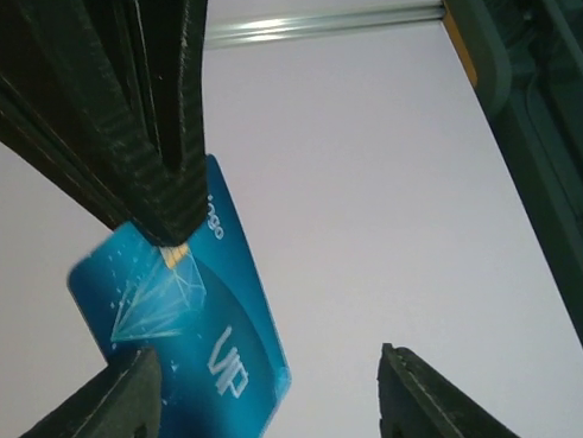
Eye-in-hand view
The surface at column 566, row 94 has a depth from the camera of 199 cm.
The surface at column 566, row 103 has a depth from the camera of 201 cm.
The surface at column 255, row 48 has a depth from the camera of 69 cm.
The surface at column 11, row 342 has a depth from the camera of 58 cm.
